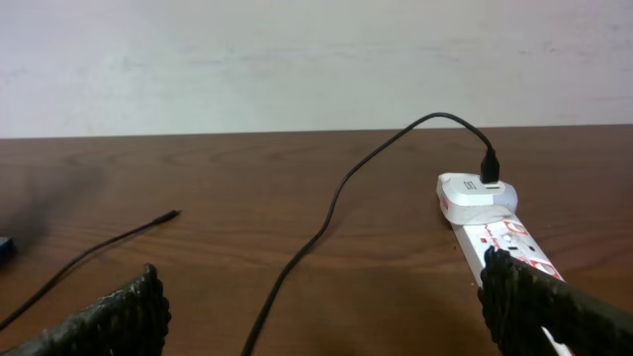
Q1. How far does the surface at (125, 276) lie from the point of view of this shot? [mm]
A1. About 331 mm

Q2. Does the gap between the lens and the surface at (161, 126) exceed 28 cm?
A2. Yes

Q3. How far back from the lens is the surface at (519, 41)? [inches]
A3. About 20 in

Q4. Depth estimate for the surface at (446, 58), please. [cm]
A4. About 54 cm

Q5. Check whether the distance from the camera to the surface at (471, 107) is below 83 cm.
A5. Yes

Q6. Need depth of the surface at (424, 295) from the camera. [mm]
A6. About 288 mm

